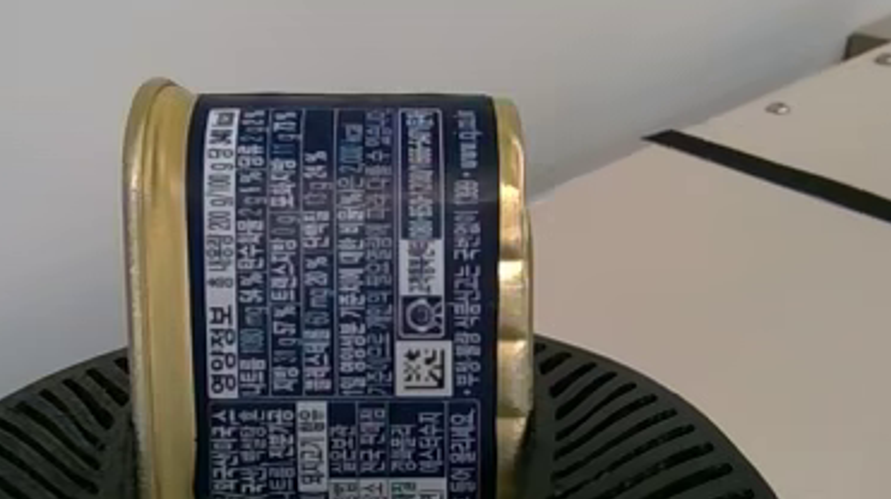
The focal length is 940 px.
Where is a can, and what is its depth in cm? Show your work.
Location: (330, 245)
Endpoints: (135, 429), (527, 413)
Span in the image = sqrt((527 - 135)^2 + (429 - 413)^2) = 392 px
Physical span: about 4.4 cm
Depth = focal length * physical span / span in the image = 940 * 4.4 / 392 = 10.6 cm
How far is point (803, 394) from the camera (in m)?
0.373
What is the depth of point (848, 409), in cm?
36.6
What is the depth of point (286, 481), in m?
0.106
